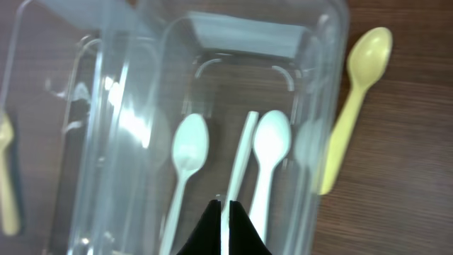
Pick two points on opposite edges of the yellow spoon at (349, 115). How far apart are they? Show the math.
True span ~ 15.8 cm
Edge pixels: (323, 194), (379, 27)
Span in pixels = sqrt((379 - 323)**2 + (194 - 27)**2) = 176 px
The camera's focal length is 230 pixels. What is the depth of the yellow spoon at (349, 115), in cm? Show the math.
Depth = focal length * true span / span in pixels = 230 * 15.8 / 176 = 20.6 cm
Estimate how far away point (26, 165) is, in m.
0.279
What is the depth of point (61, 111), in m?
0.274
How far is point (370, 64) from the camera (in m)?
0.202
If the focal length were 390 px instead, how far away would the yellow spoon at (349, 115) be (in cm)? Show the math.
Depth = focal length * true span / span in pixels = 390 * 15.8 / 176 = 35.0 cm
